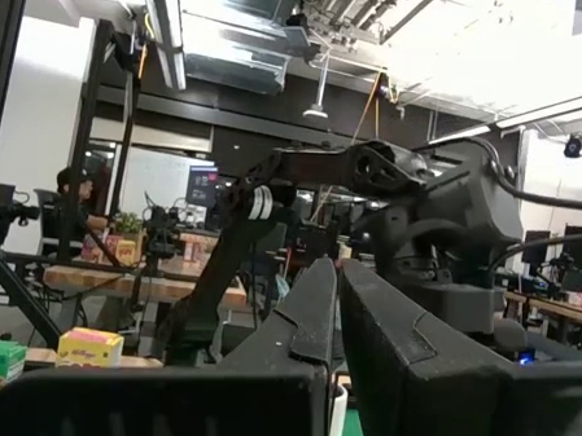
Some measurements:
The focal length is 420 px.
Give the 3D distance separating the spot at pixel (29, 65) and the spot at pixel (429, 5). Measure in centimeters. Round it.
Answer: Roughly 343 cm.
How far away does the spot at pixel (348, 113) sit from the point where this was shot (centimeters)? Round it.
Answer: Roughly 544 cm.
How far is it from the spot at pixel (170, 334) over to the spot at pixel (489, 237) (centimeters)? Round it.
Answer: Roughly 56 cm.
